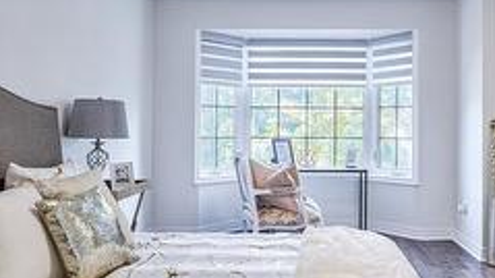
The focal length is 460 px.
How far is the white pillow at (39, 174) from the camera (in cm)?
222.4
